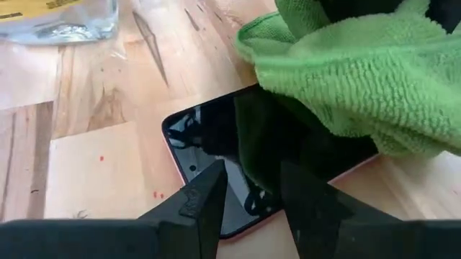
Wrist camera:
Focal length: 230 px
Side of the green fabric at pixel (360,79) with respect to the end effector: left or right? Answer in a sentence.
From the hand's current position, the green fabric at pixel (360,79) is to the right.
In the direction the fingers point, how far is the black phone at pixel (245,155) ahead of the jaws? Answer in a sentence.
In the pointing direction, the distance still to close between the jaws and the black phone at pixel (245,155) is 1.1 cm.
